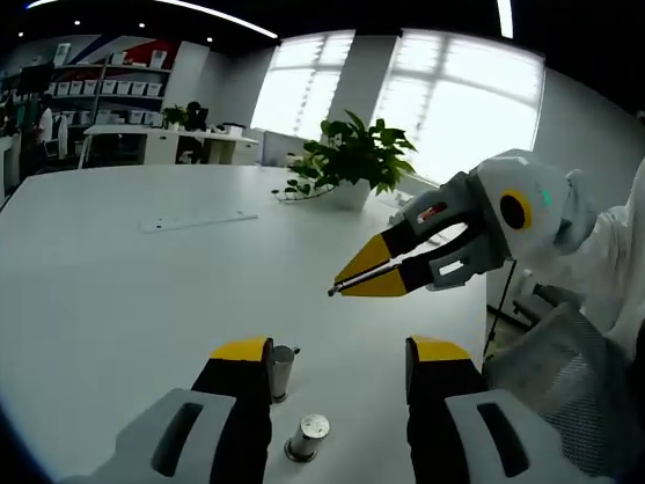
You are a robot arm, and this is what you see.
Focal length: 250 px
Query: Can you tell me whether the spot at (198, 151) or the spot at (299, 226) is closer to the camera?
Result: the spot at (299, 226)
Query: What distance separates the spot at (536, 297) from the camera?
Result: 138.3 centimetres
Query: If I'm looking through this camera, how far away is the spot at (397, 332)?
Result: 33.4 centimetres
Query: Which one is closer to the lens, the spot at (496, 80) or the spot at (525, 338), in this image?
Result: the spot at (525, 338)
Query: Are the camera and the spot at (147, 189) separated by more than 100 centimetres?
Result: nope
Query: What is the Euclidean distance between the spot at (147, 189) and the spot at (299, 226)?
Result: 46.0 centimetres
